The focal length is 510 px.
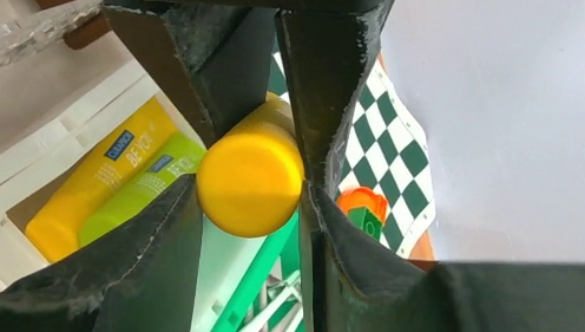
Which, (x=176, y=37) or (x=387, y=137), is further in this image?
(x=387, y=137)

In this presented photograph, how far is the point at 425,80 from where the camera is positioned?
66.7cm

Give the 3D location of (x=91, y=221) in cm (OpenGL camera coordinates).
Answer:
(-9.5, -2.6, -23.7)

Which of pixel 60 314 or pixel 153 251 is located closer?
pixel 60 314

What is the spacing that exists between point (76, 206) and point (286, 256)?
19.1cm

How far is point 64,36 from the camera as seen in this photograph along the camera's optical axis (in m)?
0.298

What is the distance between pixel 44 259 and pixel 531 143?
1.784 feet

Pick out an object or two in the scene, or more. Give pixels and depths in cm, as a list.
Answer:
- yellow cap [250,182]: 13.2 cm

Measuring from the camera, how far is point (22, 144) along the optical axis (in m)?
0.213

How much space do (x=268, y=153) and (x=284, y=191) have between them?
0.037 feet

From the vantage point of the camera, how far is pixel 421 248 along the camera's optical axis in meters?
0.638

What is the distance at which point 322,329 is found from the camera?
93mm

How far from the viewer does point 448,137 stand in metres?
0.658

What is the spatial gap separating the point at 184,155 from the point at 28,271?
123mm

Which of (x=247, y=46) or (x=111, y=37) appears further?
(x=111, y=37)

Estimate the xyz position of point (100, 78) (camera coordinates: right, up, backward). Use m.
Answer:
(-0.101, 0.046, -0.260)

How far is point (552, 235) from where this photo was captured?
1.973 feet

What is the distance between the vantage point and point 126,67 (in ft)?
0.841
